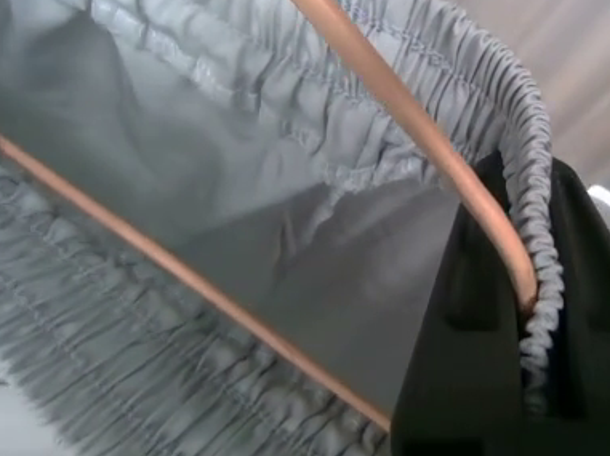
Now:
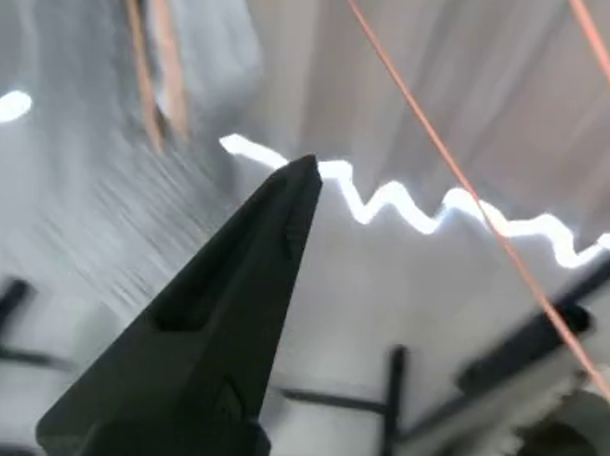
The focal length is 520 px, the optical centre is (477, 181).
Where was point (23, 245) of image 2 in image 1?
out of view
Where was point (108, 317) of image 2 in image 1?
out of view
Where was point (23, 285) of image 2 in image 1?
out of view
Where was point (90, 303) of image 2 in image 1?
out of view
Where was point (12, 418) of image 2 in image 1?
out of view
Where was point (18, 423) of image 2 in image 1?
out of view
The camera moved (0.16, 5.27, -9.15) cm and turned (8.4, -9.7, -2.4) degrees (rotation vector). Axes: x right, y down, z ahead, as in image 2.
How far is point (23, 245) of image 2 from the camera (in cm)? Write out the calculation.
Same point in image 1: out of view, so can't triangulate
Estimated depth ~ 98.8 cm
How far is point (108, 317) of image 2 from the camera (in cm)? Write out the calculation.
Same point in image 1: out of view, so can't triangulate
Estimated depth ~ 98.1 cm
